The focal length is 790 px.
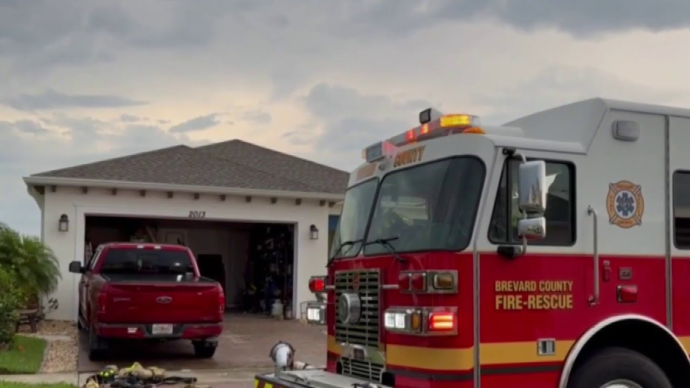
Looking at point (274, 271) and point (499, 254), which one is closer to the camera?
point (499, 254)

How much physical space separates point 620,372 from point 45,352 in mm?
10398

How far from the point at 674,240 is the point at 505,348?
1779 mm

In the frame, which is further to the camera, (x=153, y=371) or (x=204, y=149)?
(x=204, y=149)

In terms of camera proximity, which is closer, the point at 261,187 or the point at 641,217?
the point at 641,217

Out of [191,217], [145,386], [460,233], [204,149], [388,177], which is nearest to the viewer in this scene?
[460,233]

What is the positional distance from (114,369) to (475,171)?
263 inches

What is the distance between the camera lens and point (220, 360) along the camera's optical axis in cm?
1298

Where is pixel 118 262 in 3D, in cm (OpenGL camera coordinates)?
(-391, -119, -1359)

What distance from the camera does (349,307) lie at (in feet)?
20.0

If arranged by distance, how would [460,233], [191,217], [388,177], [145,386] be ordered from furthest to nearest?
[191,217] > [145,386] > [388,177] > [460,233]

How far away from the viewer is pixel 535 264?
18.2ft

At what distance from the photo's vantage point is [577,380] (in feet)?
18.5

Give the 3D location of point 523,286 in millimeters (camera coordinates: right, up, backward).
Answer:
(1249, -650, -5496)

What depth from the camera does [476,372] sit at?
5309 mm

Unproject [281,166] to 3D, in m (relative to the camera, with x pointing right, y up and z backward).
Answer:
(-2.00, 0.88, -24.84)

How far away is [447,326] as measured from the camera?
17.2 ft

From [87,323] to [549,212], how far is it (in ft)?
33.3

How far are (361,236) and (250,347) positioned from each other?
341 inches

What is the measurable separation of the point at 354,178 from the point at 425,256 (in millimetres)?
1890

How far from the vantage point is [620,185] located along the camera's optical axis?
5.98 metres

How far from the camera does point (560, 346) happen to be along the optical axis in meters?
5.61

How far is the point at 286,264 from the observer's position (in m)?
21.1
